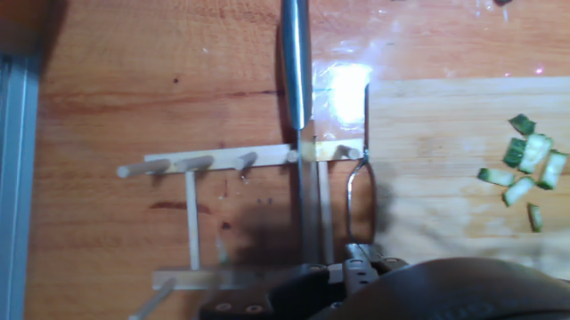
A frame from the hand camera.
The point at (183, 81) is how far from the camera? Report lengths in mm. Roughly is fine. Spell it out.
four hundred three millimetres
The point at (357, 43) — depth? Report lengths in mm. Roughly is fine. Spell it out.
three hundred ninety-six millimetres
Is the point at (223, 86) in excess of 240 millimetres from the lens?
yep
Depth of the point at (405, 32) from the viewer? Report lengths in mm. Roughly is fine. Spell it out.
three hundred ninety-four millimetres
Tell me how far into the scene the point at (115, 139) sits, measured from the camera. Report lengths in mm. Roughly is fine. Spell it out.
four hundred eight millimetres
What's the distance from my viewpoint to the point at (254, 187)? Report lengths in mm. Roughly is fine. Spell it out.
four hundred five millimetres
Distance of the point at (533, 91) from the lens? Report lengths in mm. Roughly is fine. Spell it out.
three hundred seventy-seven millimetres
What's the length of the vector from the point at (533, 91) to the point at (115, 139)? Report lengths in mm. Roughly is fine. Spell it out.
four hundred seven millimetres
